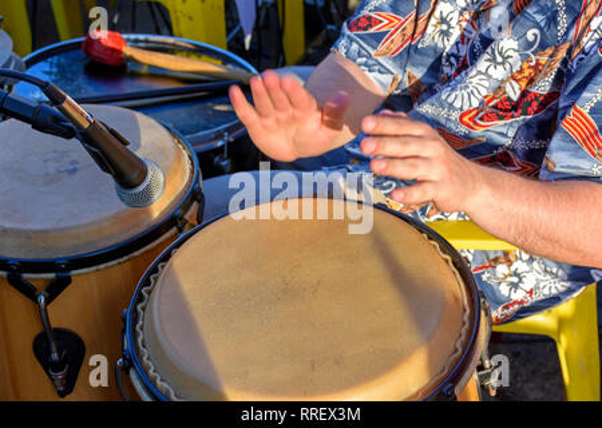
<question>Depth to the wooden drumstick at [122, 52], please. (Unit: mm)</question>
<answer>~1286 mm.</answer>
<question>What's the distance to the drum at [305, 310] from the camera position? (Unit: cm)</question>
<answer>~78 cm.</answer>
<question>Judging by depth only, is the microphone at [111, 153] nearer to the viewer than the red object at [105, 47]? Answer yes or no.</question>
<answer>Yes.</answer>
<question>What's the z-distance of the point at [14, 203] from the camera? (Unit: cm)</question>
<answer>~84 cm.</answer>
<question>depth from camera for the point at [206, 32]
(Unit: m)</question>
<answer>~1.58 m.</answer>
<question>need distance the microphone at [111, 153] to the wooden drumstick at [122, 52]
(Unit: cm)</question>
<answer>~56 cm.</answer>
